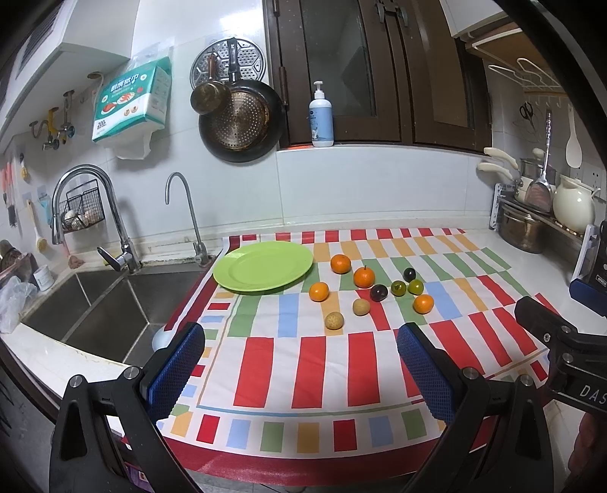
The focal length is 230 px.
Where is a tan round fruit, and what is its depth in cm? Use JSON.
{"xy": [334, 321], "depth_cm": 32.5}
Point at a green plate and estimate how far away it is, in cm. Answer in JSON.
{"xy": [264, 266], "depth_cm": 51.8}
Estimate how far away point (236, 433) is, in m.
0.19
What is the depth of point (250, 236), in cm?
64.3
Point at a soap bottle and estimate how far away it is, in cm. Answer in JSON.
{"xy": [321, 110], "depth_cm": 50.9}
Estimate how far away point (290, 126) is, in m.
0.58
